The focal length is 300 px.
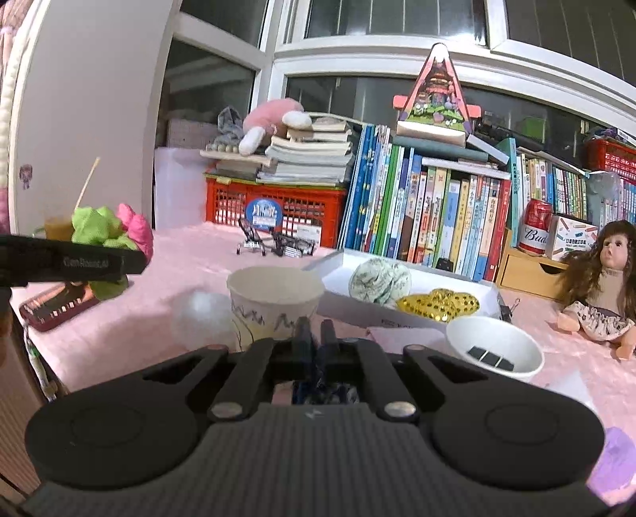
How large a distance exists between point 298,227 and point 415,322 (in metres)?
0.419

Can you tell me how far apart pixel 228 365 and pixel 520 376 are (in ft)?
0.509

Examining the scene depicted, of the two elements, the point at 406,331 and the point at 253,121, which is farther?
the point at 253,121

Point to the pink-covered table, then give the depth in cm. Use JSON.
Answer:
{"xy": [191, 259], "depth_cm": 50.1}

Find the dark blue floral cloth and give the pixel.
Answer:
(324, 392)

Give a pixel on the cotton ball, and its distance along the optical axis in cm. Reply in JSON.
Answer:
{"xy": [201, 314], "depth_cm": 26.2}

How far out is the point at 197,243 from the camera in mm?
593

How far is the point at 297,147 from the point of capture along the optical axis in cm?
63.1

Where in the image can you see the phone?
[56, 308]

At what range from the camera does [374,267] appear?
0.413m

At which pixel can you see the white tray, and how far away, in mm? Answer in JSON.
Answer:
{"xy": [487, 288], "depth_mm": 465}

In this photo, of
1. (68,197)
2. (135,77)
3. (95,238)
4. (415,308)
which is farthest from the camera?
(135,77)

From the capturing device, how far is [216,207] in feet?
2.523

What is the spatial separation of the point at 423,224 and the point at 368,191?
0.141 metres

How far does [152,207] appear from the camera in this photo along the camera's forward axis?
0.628 metres

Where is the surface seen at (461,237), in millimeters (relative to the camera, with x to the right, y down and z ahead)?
(327, -36, 605)

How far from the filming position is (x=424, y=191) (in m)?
0.607

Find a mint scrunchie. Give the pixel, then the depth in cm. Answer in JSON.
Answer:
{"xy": [380, 280], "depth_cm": 39.9}

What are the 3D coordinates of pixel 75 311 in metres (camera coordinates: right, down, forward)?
(-0.286, 0.069, 0.263)

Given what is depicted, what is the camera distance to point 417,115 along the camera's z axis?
627 mm

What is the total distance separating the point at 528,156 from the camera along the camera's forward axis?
53.1 cm

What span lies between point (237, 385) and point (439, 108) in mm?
733

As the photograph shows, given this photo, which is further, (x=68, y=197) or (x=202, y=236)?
(x=202, y=236)
